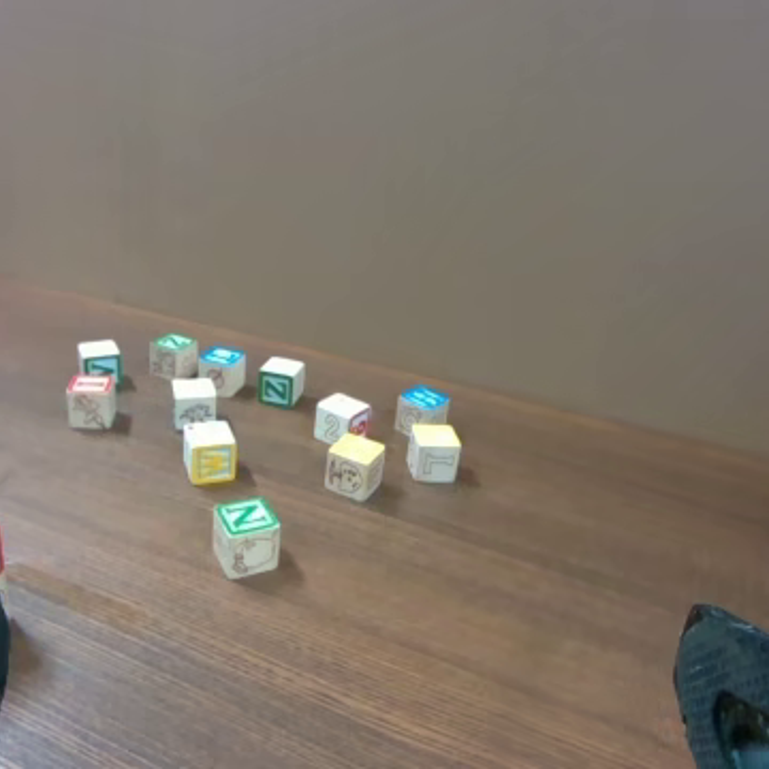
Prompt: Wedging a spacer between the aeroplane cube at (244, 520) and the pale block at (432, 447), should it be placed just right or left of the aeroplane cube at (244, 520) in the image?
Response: Right

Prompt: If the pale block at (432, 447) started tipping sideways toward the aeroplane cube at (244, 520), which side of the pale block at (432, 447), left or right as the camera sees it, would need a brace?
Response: Left

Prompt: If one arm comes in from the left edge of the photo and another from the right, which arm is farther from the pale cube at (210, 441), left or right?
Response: Right

